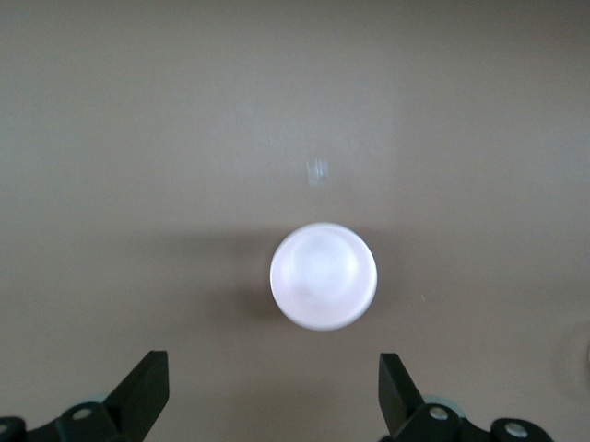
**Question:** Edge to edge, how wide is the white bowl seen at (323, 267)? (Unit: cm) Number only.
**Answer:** 12.9

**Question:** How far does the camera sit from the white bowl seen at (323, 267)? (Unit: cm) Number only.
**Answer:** 44.7

